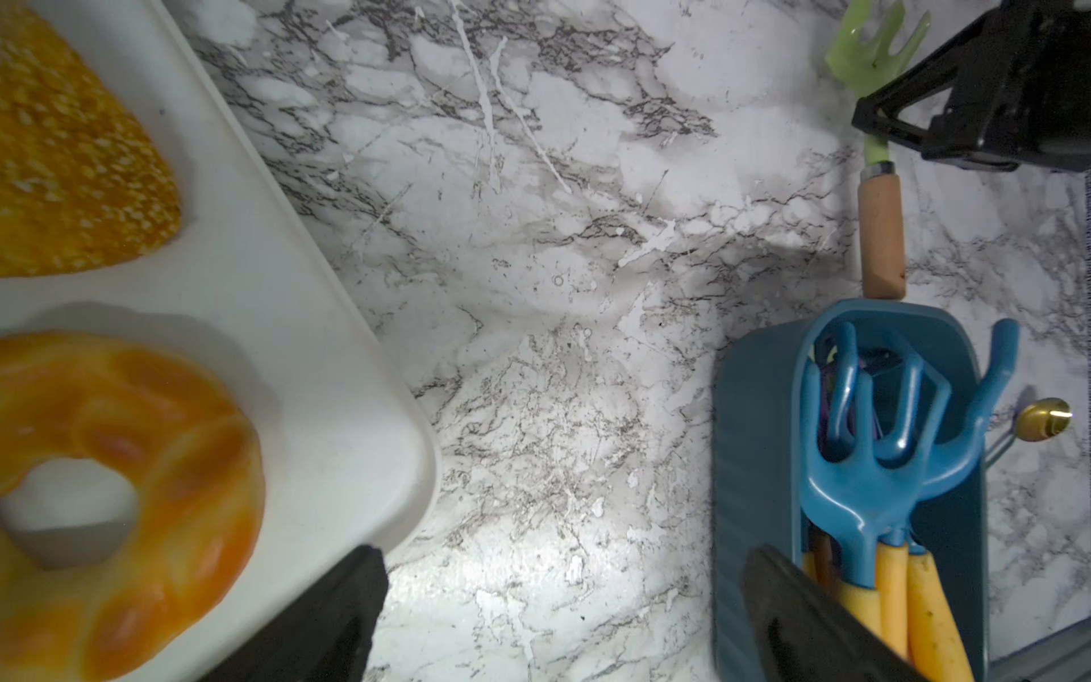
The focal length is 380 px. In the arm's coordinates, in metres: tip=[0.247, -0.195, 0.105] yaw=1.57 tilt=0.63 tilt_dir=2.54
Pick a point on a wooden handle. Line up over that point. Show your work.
Wooden handle: pixel (882, 236)
Where the gripper would land: (480, 466)
Offset right in the picture ≈ 0.228 m
Offset up in the picture ≈ 0.118 m
Picture right, in the arm's axes = (cos(yaw), sin(yaw)) = (cos(1.57), sin(1.57)) = (0.001, 1.000)
Picture up, in the arm's axes = (-sin(yaw), cos(yaw)) = (-1.000, 0.001)
Move = offset right · picture right + offset up · picture up = 0.228 · (0.001, 1.000) + 0.118 · (-1.000, 0.001) = (-0.118, 0.228) m
Goal = tip + move = (0.247, -0.195) + (-0.118, 0.228) = (0.129, 0.033) m
Length of the move = √((-0.118)² + 0.228²) = 0.257 m
Lined up before the move (within 0.02 m)? 0.257 ≥ 0.02, so no
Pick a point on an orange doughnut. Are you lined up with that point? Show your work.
Orange doughnut: pixel (118, 460)
Where the gripper would land: (480, 466)
Offset right in the picture ≈ -0.118 m
Offset up in the picture ≈ 0.019 m
Picture right, in the arm's axes = (cos(yaw), sin(yaw)) = (cos(1.57), sin(1.57)) = (0.001, 1.000)
Picture up, in the arm's axes = (-sin(yaw), cos(yaw)) = (-1.000, 0.001)
Move = offset right · picture right + offset up · picture up = -0.118 · (0.001, 1.000) + 0.019 · (-1.000, 0.001) = (-0.019, -0.118) m
Goal = tip + move = (0.247, -0.195) + (-0.019, -0.118) = (0.228, -0.313) m
Length of the move = √((-0.019)² + (-0.118)²) = 0.120 m
Lined up (within 0.02 m)? 0.120 ≥ 0.02, so no
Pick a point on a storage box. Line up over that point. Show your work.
Storage box: pixel (756, 473)
Where the gripper would land: (480, 466)
Offset right in the picture ≈ 0.129 m
Offset up in the picture ≈ -0.005 m
Picture right, in the arm's axes = (cos(yaw), sin(yaw)) = (cos(1.57), sin(1.57)) = (0.001, 1.000)
Picture up, in the arm's axes = (-sin(yaw), cos(yaw)) = (-1.000, 0.001)
Move = offset right · picture right + offset up · picture up = 0.129 · (0.001, 1.000) + (-0.005) · (-1.000, 0.001) = (0.005, 0.129) m
Goal = tip + move = (0.247, -0.195) + (0.005, 0.129) = (0.252, -0.066) m
Length of the move = √(0.005² + 0.129²) = 0.129 m
Lined up before the move (within 0.02 m)? 0.129 ≥ 0.02, so no
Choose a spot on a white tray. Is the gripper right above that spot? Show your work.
White tray: pixel (283, 295)
Where the gripper would land: (480, 466)
Offset right in the picture ≈ -0.080 m
Offset up in the picture ≈ 0.073 m
Picture right, in the arm's axes = (cos(yaw), sin(yaw)) = (cos(1.57), sin(1.57)) = (0.001, 1.000)
Picture up, in the arm's axes = (-sin(yaw), cos(yaw)) = (-1.000, 0.001)
Move = offset right · picture right + offset up · picture up = -0.080 · (0.001, 1.000) + 0.073 · (-1.000, 0.001) = (-0.073, -0.080) m
Goal = tip + move = (0.247, -0.195) + (-0.073, -0.080) = (0.174, -0.275) m
Length of the move = √((-0.073)² + (-0.080)²) = 0.108 m
Lined up (within 0.02 m)? 0.108 ≥ 0.02, so no
